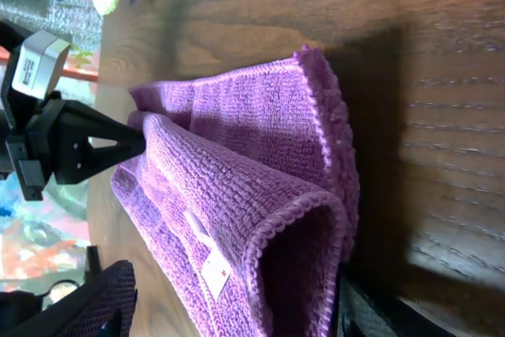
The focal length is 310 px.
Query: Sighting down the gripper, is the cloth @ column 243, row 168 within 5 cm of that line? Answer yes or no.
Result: Yes
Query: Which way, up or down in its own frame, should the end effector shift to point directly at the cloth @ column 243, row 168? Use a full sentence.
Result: For pointing at the cloth @ column 243, row 168, the required vertical shift in the gripper's own frame is up.
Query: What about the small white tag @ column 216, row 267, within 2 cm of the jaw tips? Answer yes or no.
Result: No
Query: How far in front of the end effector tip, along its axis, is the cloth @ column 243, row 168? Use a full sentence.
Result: The axial distance from the jaws to the cloth @ column 243, row 168 is 2.7 cm.
